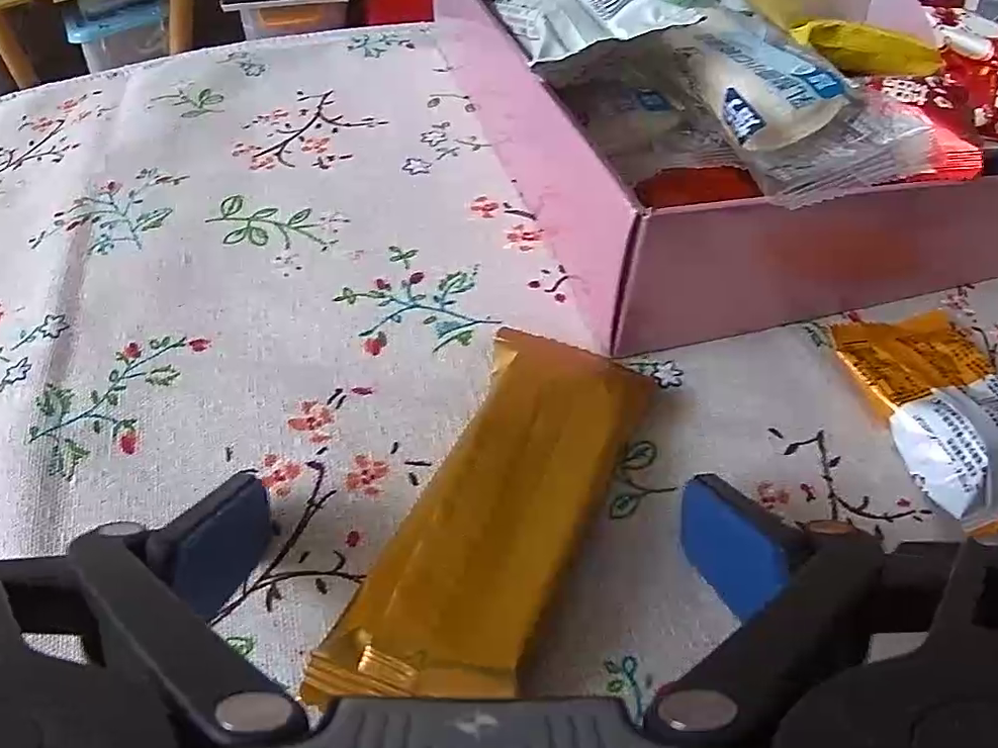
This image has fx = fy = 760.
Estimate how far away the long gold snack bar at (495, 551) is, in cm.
14.6
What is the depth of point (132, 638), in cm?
6.9
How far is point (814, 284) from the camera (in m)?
0.186
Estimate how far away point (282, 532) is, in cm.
14.8
